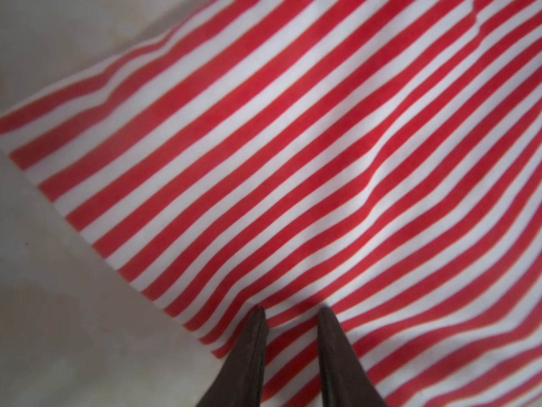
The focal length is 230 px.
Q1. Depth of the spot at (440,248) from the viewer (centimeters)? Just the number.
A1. 9.0

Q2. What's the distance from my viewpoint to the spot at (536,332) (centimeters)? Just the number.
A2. 8.8

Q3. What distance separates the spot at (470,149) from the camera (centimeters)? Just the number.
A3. 8.5

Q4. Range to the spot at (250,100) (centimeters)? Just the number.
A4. 8.0

